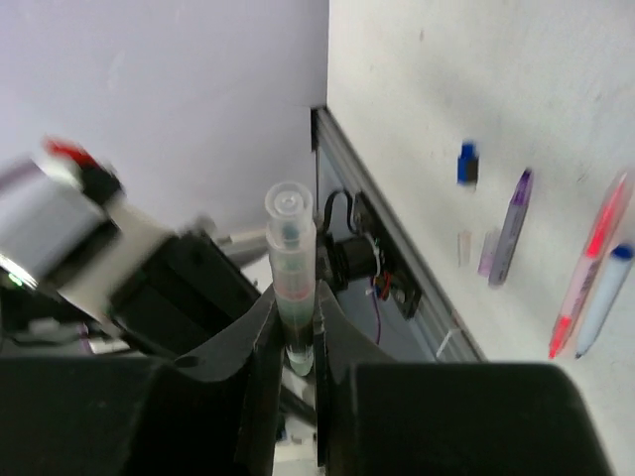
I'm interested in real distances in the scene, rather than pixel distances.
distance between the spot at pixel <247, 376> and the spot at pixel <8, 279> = 8.6in
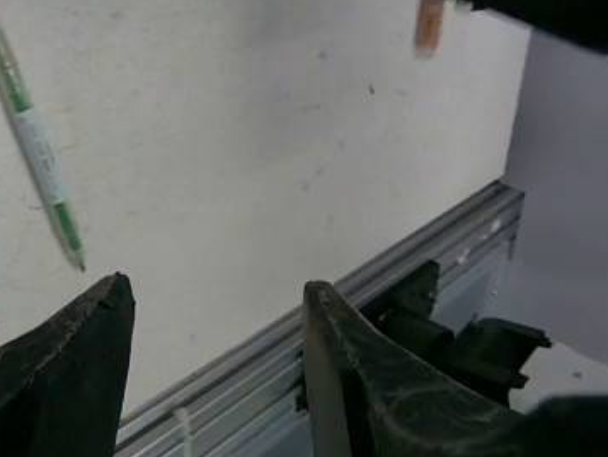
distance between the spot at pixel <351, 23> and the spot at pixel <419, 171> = 7.4in
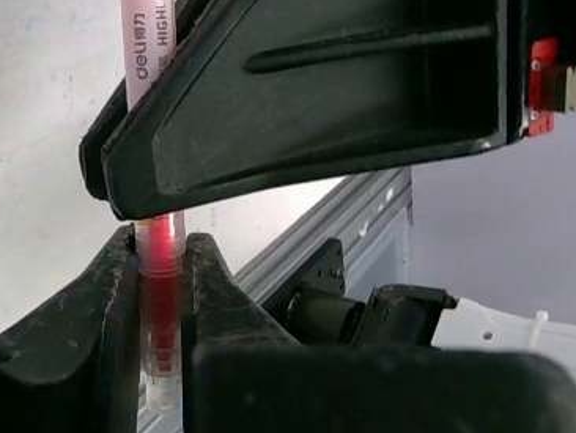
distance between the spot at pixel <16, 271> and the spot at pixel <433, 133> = 9.9in
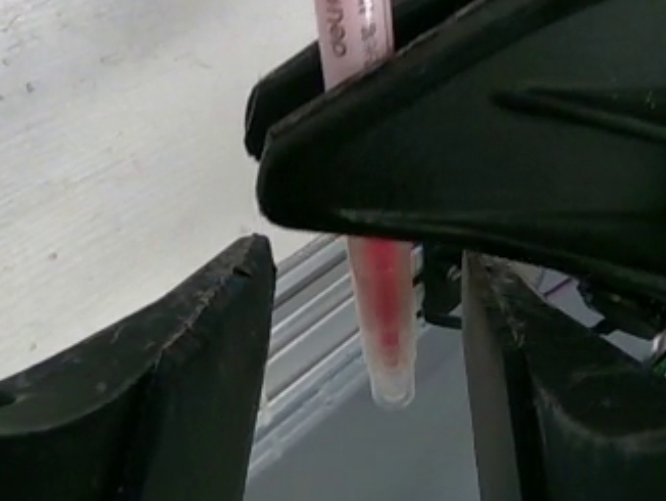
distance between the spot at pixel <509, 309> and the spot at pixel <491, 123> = 1.0in
